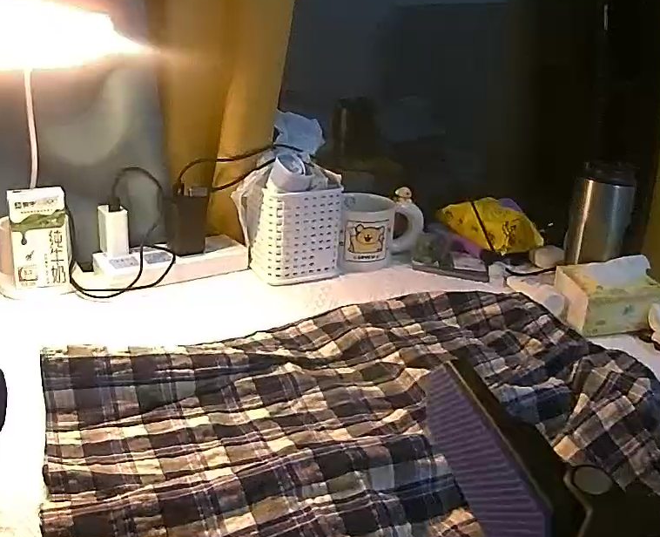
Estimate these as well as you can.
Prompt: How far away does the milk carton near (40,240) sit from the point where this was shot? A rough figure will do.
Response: 500mm.

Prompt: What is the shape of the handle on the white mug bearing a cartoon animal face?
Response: The handle is a curved, rounded loop.

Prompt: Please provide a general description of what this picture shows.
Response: The picture shows a lamplit white surface partly covered by a crumpled plaid cloth, with a carton, a power strip with chargers, a white basket, a mug, a tissue pack and other everyday items along the back, and part of a gripper at the lower right.

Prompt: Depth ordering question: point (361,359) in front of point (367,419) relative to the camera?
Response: No.

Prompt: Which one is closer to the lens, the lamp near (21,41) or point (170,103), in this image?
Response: The lamp near (21,41).

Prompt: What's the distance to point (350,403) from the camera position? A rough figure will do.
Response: 400mm.

